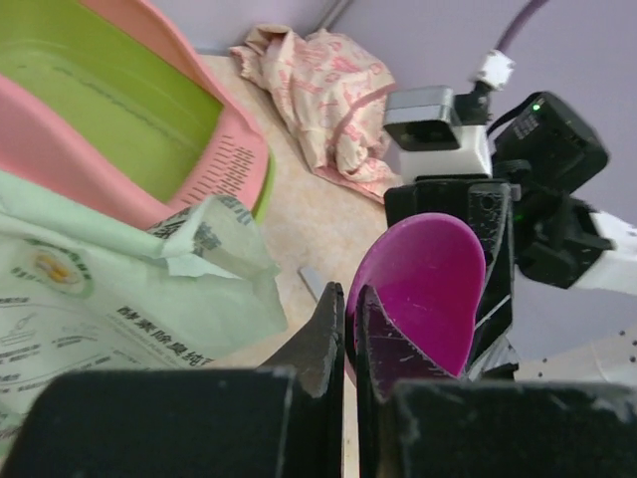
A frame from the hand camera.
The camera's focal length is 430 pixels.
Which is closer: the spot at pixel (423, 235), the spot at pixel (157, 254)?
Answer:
the spot at pixel (423, 235)
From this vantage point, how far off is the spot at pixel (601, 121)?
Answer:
approximately 68.8 cm
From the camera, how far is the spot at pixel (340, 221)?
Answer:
approximately 76.8 cm
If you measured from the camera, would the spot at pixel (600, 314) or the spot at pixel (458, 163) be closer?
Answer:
the spot at pixel (458, 163)
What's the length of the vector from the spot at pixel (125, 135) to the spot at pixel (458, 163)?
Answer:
approximately 46.7 cm
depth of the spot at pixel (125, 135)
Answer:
approximately 57.9 cm
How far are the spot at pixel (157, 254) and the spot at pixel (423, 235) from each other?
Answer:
approximately 17.4 cm
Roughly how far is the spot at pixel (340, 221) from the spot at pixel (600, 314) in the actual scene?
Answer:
approximately 52.8 cm
